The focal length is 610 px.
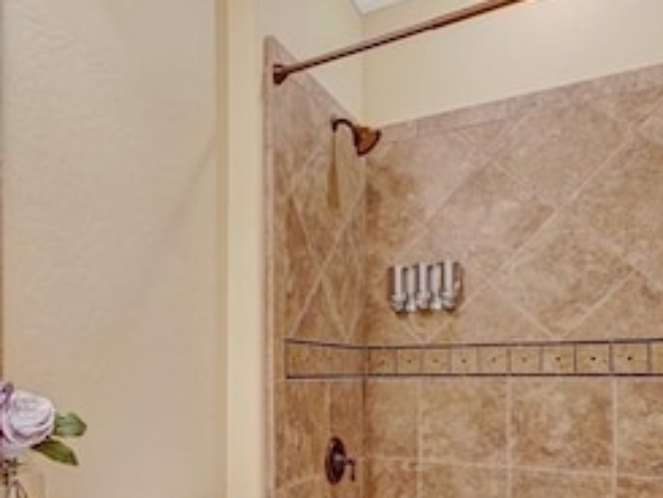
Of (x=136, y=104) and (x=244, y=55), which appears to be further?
(x=244, y=55)

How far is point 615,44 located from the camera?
2259 millimetres

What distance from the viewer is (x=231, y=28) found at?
1910mm

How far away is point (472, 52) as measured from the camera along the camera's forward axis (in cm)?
243

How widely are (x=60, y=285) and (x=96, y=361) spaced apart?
0.60 feet

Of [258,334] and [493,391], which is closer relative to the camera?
[258,334]

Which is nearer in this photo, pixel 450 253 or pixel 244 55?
pixel 244 55

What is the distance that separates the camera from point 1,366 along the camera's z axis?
3.48 ft

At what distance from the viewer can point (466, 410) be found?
7.14ft

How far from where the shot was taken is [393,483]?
7.28 feet

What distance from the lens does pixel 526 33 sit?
237 centimetres

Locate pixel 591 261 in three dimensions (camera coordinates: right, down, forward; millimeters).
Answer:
(812, 77, 2126)

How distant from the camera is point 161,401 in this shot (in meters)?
1.44

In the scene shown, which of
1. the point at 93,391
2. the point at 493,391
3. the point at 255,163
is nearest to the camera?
the point at 93,391

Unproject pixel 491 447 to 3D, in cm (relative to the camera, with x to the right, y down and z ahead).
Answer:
(54, 72, 212)

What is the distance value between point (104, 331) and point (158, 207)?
0.37 m

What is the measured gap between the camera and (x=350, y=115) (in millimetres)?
2459

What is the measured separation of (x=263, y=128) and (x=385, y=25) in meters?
1.03

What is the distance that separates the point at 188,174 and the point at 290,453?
32.9 inches

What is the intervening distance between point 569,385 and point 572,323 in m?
0.20

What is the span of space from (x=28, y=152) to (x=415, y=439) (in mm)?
1633

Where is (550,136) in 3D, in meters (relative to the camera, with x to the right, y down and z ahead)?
(0.70, -0.33, 2.26)

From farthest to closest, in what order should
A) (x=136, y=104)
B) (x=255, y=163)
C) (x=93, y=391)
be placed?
1. (x=255, y=163)
2. (x=136, y=104)
3. (x=93, y=391)
